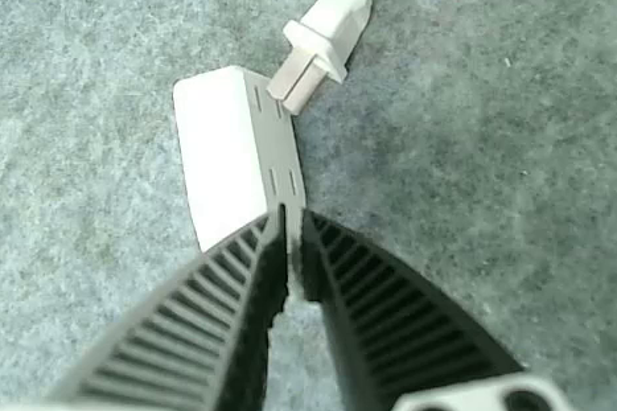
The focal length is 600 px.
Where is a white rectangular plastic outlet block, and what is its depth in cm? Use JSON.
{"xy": [234, 131], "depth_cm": 14.3}
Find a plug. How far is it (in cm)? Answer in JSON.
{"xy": [323, 38], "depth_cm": 15.5}
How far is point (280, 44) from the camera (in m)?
0.180
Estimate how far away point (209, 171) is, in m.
0.143
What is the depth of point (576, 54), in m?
0.149
